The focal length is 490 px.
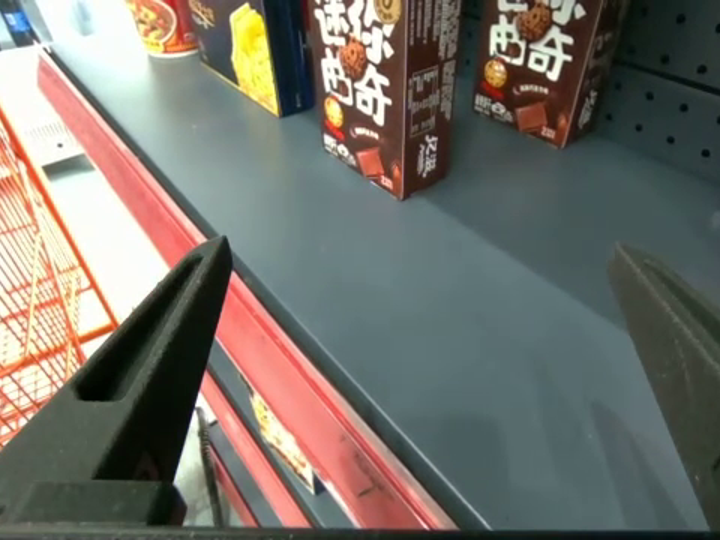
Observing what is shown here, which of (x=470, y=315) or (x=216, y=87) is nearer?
(x=470, y=315)

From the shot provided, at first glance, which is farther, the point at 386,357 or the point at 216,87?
the point at 216,87

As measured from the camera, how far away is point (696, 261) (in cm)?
28.1

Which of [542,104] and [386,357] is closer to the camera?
[386,357]

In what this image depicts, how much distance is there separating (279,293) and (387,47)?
0.154m

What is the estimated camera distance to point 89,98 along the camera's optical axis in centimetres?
48.7

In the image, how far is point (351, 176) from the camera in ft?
1.191

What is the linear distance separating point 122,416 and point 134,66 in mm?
540

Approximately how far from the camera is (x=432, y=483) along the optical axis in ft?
0.665

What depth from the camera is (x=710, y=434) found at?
80 millimetres

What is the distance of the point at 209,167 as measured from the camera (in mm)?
379

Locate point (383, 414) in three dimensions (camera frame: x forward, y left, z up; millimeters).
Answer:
(226, -11, -66)

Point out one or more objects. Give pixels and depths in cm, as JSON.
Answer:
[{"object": "shelf", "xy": [512, 300], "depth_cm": 26.9}]

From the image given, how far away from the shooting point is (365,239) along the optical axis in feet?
1.023

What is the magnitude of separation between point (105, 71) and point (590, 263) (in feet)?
1.651

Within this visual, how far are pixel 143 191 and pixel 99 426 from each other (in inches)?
13.07

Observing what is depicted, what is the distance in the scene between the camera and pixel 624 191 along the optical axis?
1.092 feet

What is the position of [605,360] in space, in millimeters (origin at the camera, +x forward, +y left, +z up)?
(237, -122, -45)
